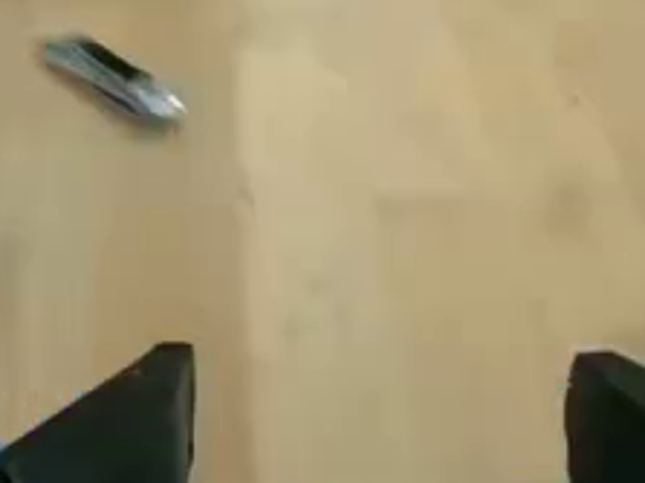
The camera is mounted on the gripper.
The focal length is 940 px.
Give the depth of the point at (186, 218) relative to the camera.
0.332 m
i need the depth for the point at (611, 1)
0.426 m
Distance of the point at (282, 30) relative to the point at (174, 203)?
0.114 m
How long would a straight line from the point at (53, 215) to the point at (415, 44) be?
0.171 m
So how far away from us is the point at (53, 215) in this picture?
0.332 m
